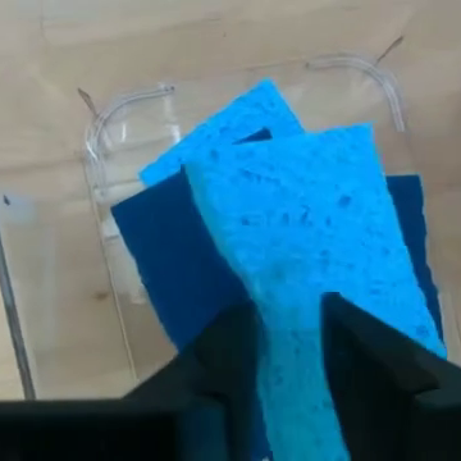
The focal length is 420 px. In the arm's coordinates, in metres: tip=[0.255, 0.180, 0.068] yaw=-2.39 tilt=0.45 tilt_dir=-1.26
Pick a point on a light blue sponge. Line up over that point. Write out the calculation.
Light blue sponge: at (306, 219)
Going straight down, the gripper lands at: (283, 307)
Offset right in the image ≈ 0.007 m
Offset up in the image ≈ 0.024 m
Image right, in the arm's axes = (cos(yaw), sin(yaw)) = (cos(-2.39), sin(-2.39)) = (-0.731, -0.683)
Image up, in the arm's axes = (-sin(yaw), cos(yaw)) = (0.683, -0.731)
Move = offset right · image right + offset up · image up = 0.007 · (-0.731, -0.683) + 0.024 · (0.683, -0.731) = (0.011, -0.022) m
Target = tip + move = (0.255, 0.180) + (0.011, -0.022) = (0.266, 0.158) m
Distance to move = √(0.011² + (-0.022)²) = 0.025 m
Lined up before the move (within 0.02 m)? 0.025 ≥ 0.02, so no
